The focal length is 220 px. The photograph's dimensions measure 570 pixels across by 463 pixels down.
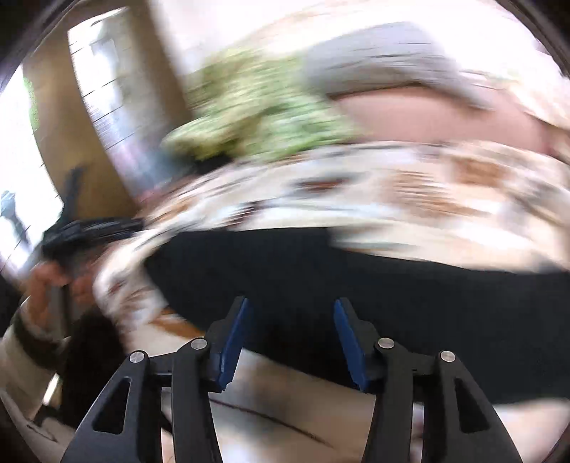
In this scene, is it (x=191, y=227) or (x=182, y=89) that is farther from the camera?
(x=182, y=89)

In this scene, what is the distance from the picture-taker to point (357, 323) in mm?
91

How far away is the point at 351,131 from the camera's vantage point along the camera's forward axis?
0.50 m

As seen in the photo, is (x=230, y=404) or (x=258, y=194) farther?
(x=258, y=194)

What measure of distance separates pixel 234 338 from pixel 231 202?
370mm

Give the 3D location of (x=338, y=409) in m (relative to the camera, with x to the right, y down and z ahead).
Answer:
(0.033, 0.112, 0.117)

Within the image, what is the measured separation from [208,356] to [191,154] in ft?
2.84

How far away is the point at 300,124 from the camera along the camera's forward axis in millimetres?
523

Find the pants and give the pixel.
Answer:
[356, 274]

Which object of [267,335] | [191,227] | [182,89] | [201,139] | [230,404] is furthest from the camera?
[182,89]

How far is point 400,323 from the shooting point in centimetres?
14.9

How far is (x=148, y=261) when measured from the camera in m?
0.35

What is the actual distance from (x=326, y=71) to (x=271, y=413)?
721mm

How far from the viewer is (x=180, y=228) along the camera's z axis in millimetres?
419

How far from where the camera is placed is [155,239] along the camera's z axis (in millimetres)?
427

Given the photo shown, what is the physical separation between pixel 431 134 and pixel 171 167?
4.148 feet

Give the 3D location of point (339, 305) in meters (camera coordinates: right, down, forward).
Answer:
(0.025, 0.031, 0.109)

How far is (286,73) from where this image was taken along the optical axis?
0.55m
